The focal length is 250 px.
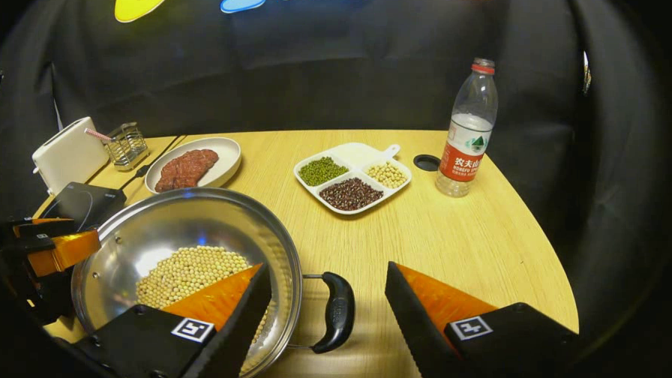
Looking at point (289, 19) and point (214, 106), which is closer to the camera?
point (289, 19)

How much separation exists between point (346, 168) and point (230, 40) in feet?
1.490

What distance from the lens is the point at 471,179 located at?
0.325 meters

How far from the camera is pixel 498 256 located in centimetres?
24.8

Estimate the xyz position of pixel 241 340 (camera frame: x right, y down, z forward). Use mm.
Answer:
(-41, 79, 82)

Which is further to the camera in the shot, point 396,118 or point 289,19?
point 396,118

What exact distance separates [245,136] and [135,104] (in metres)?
0.464

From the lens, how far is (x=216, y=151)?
48.8 centimetres

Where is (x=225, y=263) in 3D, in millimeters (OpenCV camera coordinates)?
(-127, 102, 250)

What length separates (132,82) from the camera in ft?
1.613

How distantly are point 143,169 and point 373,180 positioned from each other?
48.4 cm

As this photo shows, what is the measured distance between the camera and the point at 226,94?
21.13 inches

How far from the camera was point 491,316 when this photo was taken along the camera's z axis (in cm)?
7.0

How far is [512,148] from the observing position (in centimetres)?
53.5

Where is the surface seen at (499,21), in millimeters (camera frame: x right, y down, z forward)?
(419, -452, 345)

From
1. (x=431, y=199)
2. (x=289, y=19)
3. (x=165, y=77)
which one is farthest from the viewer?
(x=165, y=77)

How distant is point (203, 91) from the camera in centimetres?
52.8

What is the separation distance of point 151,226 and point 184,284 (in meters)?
0.100

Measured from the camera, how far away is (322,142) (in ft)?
1.701

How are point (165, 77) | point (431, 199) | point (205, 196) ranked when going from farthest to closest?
1. point (165, 77)
2. point (431, 199)
3. point (205, 196)

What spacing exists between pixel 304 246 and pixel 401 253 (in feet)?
0.397

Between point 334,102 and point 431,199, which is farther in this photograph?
point 334,102

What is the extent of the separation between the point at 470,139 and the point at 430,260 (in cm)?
18.3
